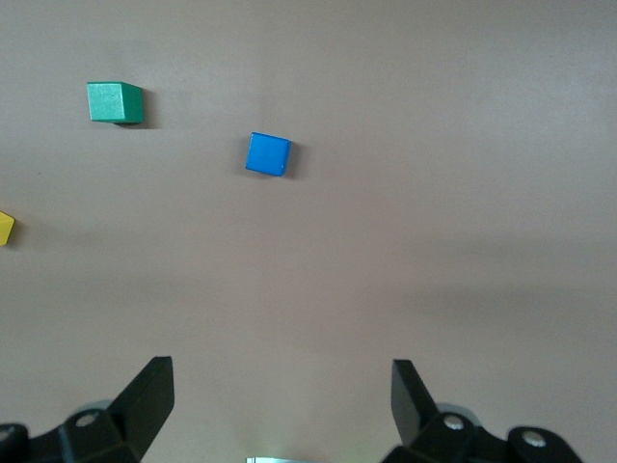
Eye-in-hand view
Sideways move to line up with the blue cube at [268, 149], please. Probably 1.7 in to the left.
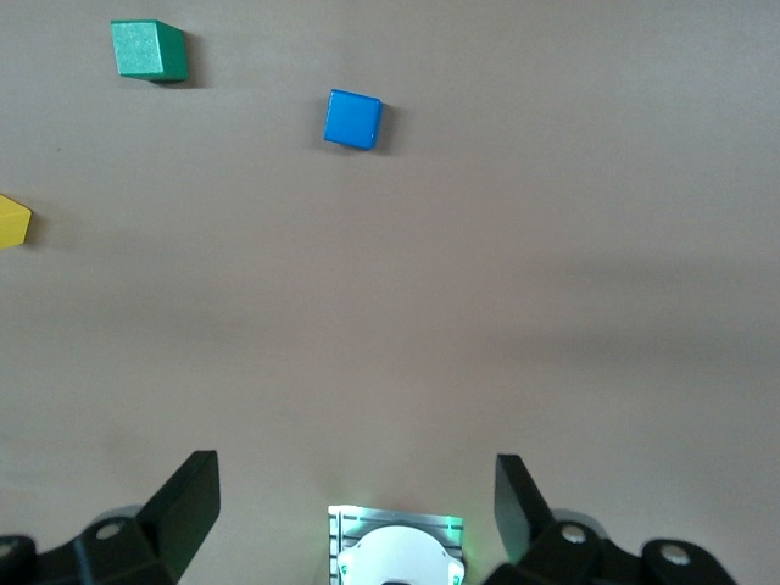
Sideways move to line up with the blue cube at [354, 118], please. Probably 1.0 in to the left.
